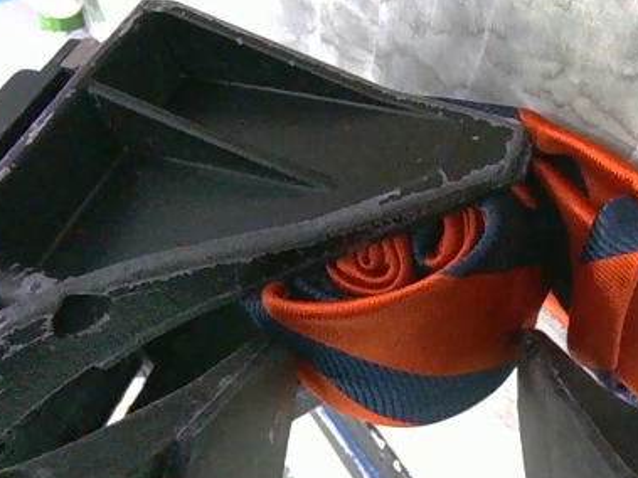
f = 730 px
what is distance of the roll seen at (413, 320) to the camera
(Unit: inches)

The camera is 5 in from the roll seen at (413, 320).

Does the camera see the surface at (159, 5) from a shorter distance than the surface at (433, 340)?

no

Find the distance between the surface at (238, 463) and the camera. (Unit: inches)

4 in, roughly.

